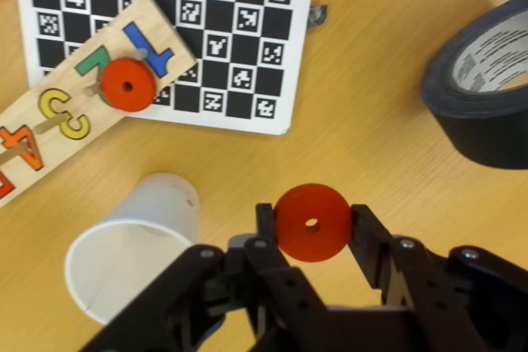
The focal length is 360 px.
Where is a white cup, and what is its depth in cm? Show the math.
Location: (161, 206)
Edge pixels: (72, 297), (195, 188)
Apparent span = sqrt((195 - 72)**2 + (297 - 188)**2) = 164 px
Physical span ~ 12.2 cm
Distance = focal length * physical span / apparent span = 360 * 12.2 / 164 = 26.8 cm
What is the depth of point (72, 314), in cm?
36.9
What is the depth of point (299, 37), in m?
0.252
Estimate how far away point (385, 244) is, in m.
0.130
